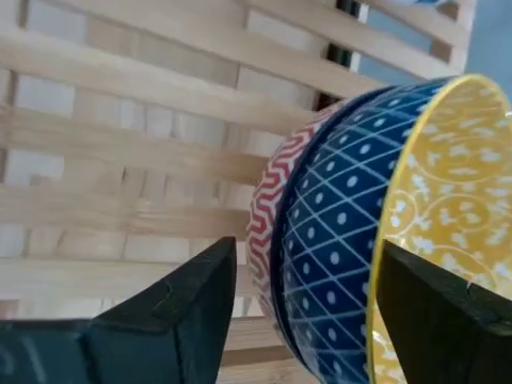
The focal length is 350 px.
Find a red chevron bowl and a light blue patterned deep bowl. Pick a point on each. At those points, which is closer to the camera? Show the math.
Red chevron bowl: pixel (276, 172), depth ≈ 11.9 cm
Light blue patterned deep bowl: pixel (336, 188), depth ≈ 9.7 cm
Comparison: 9.7 < 11.9
Closer to the camera: light blue patterned deep bowl
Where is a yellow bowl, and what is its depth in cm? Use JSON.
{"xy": [452, 218], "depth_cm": 16.6}
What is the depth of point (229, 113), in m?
0.156
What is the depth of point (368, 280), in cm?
8.4
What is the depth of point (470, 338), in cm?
6.1
